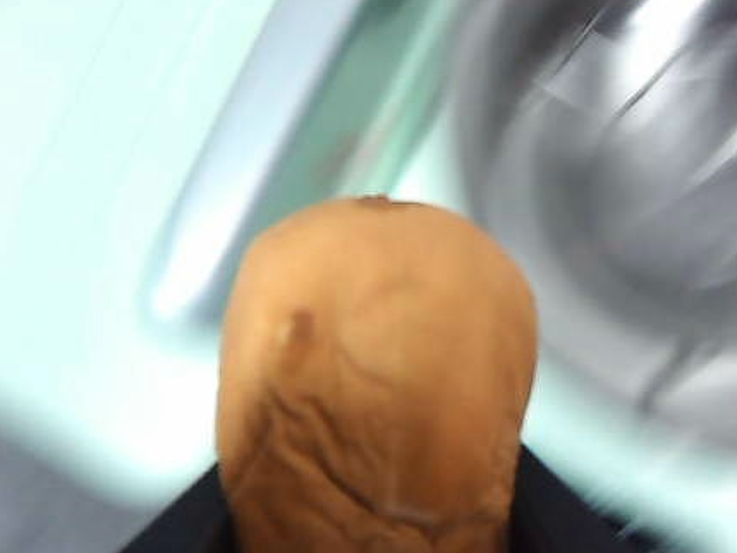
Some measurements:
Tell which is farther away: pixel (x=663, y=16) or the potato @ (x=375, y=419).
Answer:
pixel (x=663, y=16)
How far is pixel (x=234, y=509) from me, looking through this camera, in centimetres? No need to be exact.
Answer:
9 cm
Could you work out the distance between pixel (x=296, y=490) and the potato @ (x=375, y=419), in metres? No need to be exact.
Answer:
0.01 m
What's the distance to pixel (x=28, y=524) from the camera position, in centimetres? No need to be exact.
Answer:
34 cm
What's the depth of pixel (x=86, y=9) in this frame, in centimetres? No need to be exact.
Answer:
25 cm
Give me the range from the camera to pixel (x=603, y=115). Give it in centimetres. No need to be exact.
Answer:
24 cm
